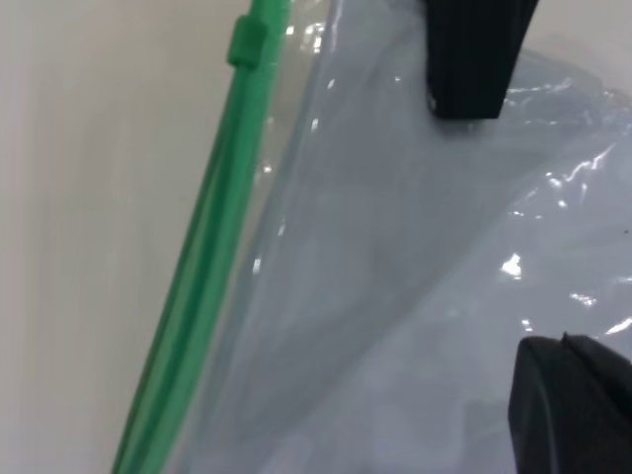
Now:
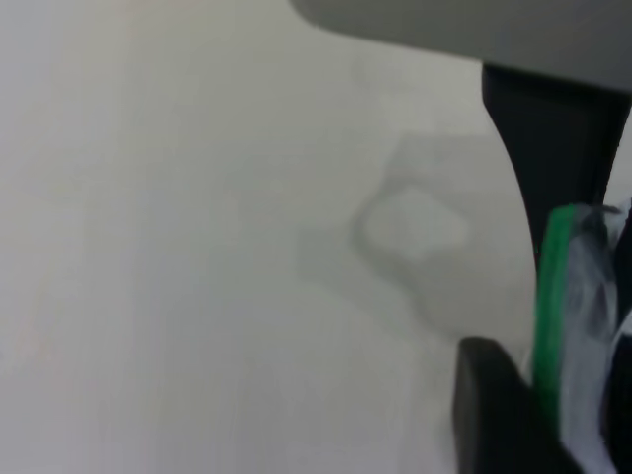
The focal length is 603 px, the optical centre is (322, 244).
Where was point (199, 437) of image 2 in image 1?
[100, 437]
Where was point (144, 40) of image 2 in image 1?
[65, 53]
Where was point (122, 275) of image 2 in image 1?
[26, 276]
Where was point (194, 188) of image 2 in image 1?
[108, 192]
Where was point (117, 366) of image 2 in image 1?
[14, 368]
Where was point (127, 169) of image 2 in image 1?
[39, 173]
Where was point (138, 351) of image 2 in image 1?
[39, 351]
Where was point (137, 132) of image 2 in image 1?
[52, 138]
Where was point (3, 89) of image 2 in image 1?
out of view
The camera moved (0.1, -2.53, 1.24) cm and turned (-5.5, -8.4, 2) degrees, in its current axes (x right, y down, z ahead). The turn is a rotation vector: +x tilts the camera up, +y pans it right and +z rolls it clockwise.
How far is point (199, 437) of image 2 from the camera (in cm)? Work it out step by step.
In image 1: (100, 437)
Lens distortion: small
With the camera's turn undone = (100, 437) rotated by (5.5, 8.4, -2) degrees = (206, 374)
Disparity in y = 374 - 437 = -63 px
Pixels from centre = 374 - 244 = 130 px
Depth = (focal length * move down - pixels from centre * move ahead) / disparity = (603 * (-2.53) - 130 * 1.24) / (-63) = (-1525.59 - 161.2) / (-63) = -1686.79 / (-63) = 26.8 cm
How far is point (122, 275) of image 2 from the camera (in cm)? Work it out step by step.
In image 1: (26, 276)
Lens distortion: small
With the camera's turn undone = (26, 276) rotated by (5.5, 8.4, -2) degrees = (130, 226)
Disparity in y = 226 - 275 = -49 px
Pixels from centre = 226 - 244 = -18 px
Depth = (focal length * move down - pixels from centre * move ahead) / disparity = (603 * (-2.53) - (-18) * 1.24) / (-49) = (-1525.59 - (-22.32)) / (-49) = -1503.27 / (-49) = 30.7 cm
